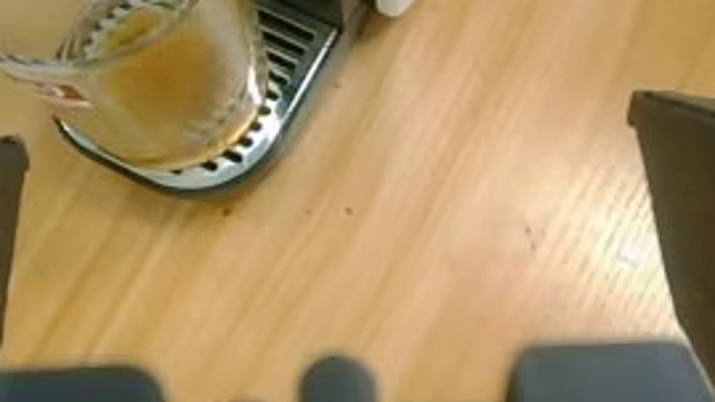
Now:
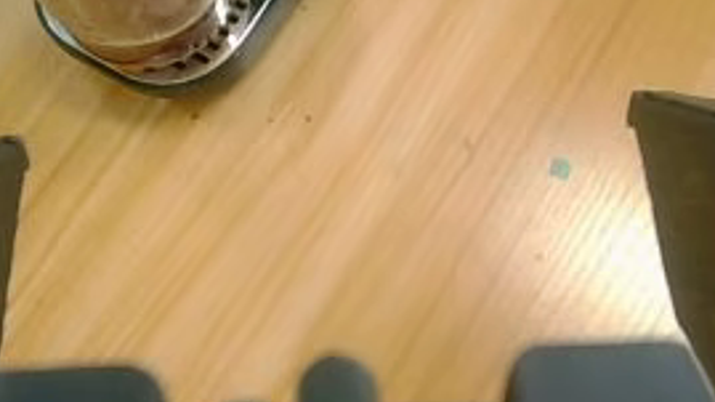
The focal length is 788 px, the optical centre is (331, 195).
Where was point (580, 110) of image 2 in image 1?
[646, 187]
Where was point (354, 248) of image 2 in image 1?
[411, 355]
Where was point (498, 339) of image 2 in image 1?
out of view
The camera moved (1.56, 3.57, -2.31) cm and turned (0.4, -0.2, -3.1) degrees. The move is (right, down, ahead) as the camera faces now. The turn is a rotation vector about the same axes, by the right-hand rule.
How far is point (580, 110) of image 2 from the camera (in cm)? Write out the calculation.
In image 1: (646, 187)
Lens distortion: small
With the camera's turn undone = (646, 187) rotated by (-0.4, 0.2, 3.1) degrees = (649, 210)
Parallax in y = 210 - 110 = 100 px
Pixels from centre = 210 - 195 = 15 px
Depth = (focal length * move down - pixels from centre * move ahead) / parallax = (788 * 3.57 - 15 * (-2.31)) / 100 = (2813.16 - (-34.65)) / 100 = 2847.81 / 100 = 28.5 cm
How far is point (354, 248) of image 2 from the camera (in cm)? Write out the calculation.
In image 1: (411, 355)
Lens distortion: small
With the camera's turn undone = (411, 355) rotated by (-0.4, 0.2, 3.1) degrees = (405, 365)
Parallax in y = 365 - 248 = 117 px
Pixels from centre = 365 - 195 = 170 px
Depth = (focal length * move down - pixels from centre * move ahead) / parallax = (788 * 3.57 - 170 * (-2.31)) / 117 = (2813.16 - (-392.7)) / 117 = 3205.86 / 117 = 27.4 cm
